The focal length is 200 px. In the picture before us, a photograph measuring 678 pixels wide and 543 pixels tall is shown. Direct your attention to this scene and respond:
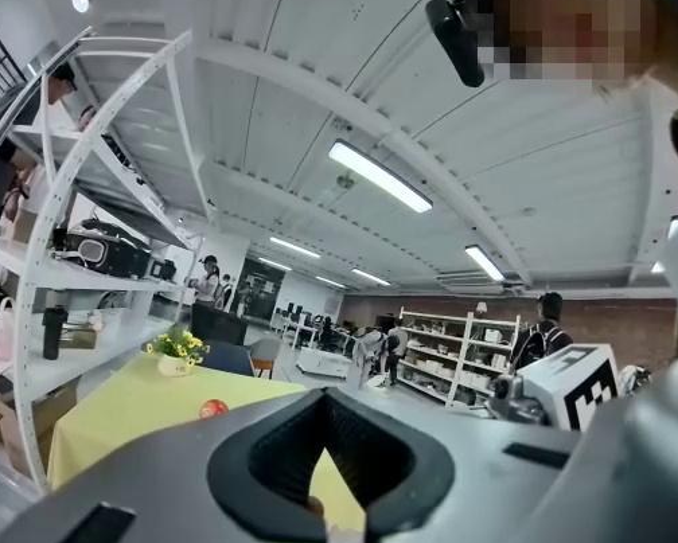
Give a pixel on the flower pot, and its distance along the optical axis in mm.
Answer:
(175,347), 570 mm

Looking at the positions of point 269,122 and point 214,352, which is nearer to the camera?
point 214,352

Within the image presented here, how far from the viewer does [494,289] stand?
359.9cm

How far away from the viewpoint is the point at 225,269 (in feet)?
16.122

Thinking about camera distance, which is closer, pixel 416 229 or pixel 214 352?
pixel 214 352

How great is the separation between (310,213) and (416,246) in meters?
2.065

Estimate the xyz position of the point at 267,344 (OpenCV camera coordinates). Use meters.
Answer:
(-0.734, 0.754, 1.919)

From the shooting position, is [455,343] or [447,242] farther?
[455,343]

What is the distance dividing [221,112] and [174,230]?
1.574 metres

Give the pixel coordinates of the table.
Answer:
(127,410)

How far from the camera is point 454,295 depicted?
4539 millimetres

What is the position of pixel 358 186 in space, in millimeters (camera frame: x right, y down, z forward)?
(270, -1140, 2640)

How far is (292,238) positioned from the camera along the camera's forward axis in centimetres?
488.1

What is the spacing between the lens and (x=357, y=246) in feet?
14.557

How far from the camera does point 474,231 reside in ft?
9.001

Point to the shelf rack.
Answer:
(86, 215)

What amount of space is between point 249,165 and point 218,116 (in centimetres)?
89.7

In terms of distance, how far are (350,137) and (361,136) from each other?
113 mm

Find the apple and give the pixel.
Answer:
(213,410)

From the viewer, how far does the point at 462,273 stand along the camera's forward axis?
159.86 inches

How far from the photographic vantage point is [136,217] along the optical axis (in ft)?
3.335
